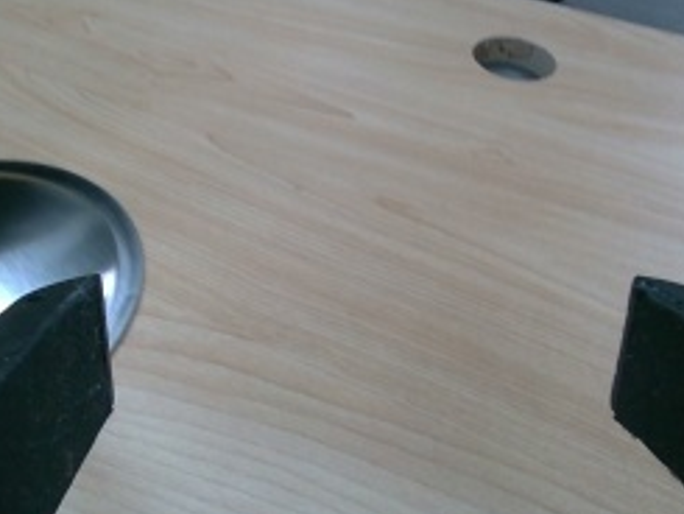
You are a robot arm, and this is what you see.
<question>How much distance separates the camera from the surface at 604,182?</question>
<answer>29.9 cm</answer>
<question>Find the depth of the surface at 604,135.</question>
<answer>32.6 cm</answer>
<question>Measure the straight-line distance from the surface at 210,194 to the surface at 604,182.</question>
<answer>18.7 cm</answer>
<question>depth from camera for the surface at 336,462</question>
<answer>19.4 cm</answer>
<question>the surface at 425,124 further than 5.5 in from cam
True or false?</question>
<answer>true</answer>
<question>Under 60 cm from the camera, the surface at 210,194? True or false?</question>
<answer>true</answer>
